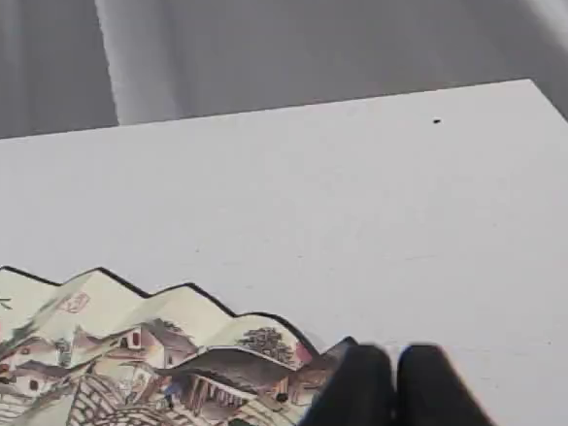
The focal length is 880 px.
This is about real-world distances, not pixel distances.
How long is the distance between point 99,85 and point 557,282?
2.724 feet

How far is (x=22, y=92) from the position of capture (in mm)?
1165

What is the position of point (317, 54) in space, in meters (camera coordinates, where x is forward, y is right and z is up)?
(1.137, 0.044, 0.206)

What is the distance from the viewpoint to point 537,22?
108.9 cm

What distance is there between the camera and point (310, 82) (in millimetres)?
1157

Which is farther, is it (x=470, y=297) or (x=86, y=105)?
(x=86, y=105)

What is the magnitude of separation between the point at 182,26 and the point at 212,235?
0.648 m

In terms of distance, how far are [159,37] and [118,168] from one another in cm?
54.1

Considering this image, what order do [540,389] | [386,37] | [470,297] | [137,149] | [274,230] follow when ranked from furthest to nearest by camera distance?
[386,37] → [137,149] → [274,230] → [470,297] → [540,389]

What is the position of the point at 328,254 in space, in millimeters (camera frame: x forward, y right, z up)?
(498, 25, -24)

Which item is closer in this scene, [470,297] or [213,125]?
[470,297]

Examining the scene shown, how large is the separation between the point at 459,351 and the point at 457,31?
2.531 feet

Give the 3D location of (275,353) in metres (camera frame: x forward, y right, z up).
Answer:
(0.420, -0.004, -0.067)

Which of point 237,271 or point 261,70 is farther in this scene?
point 261,70

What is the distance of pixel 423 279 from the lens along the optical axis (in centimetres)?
46.6

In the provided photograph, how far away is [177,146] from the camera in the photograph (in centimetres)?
64.6

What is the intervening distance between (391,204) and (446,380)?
440 millimetres

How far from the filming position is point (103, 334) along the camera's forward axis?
0.459 m

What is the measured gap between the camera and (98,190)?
59.8 centimetres

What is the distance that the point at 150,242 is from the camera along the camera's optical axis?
0.534 m

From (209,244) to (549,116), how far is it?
269 millimetres

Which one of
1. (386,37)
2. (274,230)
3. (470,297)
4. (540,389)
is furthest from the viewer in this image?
(386,37)

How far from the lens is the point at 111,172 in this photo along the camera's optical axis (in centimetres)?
62.1
